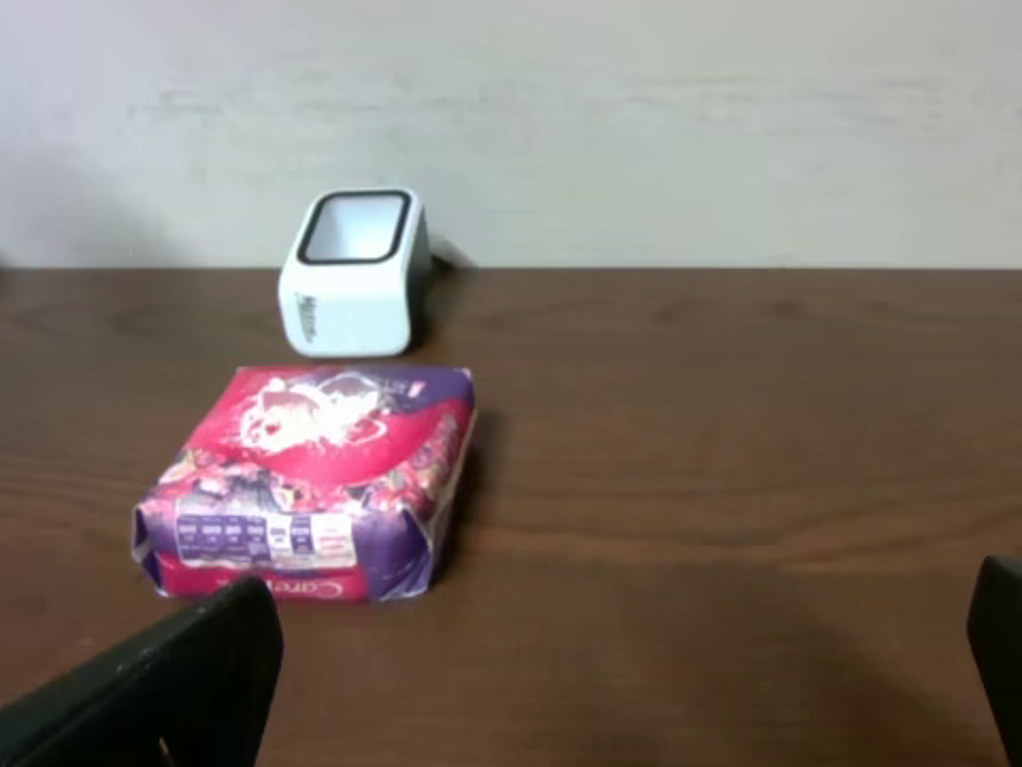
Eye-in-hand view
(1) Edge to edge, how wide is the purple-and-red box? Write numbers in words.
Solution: twelve centimetres
